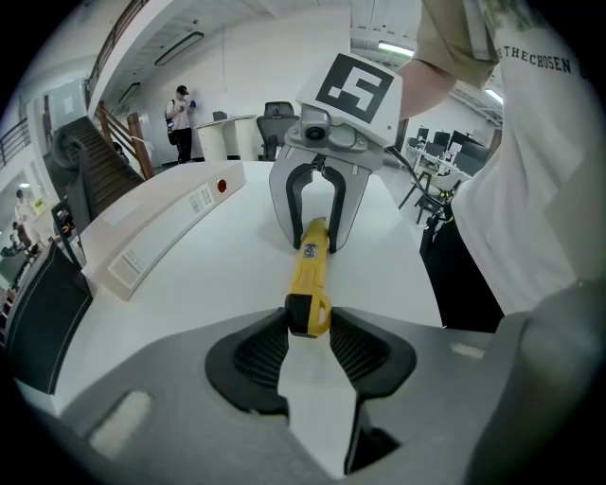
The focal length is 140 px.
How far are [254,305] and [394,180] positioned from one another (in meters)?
3.099

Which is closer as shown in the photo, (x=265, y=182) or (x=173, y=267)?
(x=173, y=267)

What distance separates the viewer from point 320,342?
10.1 cm

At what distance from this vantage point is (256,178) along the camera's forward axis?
0.342 meters

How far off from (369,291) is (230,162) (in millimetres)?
340

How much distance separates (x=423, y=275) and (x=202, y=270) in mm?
268

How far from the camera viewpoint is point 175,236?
162 millimetres

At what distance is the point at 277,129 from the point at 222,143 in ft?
4.271

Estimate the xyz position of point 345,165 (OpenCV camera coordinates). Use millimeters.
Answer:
(38, -69, 124)

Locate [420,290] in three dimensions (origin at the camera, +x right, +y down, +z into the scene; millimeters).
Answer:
(132, 60, 132)

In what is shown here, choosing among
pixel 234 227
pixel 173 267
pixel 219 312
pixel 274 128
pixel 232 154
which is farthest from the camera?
pixel 232 154

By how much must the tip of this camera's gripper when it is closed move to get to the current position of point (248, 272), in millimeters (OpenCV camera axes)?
(-70, -16, 37)

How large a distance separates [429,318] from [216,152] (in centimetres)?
289.0

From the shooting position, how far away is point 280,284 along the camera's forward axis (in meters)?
0.139

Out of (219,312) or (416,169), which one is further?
(416,169)

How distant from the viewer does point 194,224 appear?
0.637ft

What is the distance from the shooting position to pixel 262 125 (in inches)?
54.13

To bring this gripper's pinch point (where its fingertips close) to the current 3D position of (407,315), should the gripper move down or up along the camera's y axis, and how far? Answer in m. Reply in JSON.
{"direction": "down", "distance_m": 0.024}

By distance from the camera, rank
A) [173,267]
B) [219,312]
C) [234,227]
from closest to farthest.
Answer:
[219,312] → [173,267] → [234,227]

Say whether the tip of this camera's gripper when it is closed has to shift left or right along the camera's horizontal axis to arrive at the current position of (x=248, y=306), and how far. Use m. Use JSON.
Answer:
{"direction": "left", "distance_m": 0.061}

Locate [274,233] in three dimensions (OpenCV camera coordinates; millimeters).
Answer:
(-43, -6, 194)

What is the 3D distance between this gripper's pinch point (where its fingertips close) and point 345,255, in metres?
0.080

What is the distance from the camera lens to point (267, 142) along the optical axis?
154.4cm

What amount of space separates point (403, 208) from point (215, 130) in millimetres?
3045

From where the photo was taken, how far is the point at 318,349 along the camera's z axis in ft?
0.319

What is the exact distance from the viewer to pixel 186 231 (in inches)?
7.10
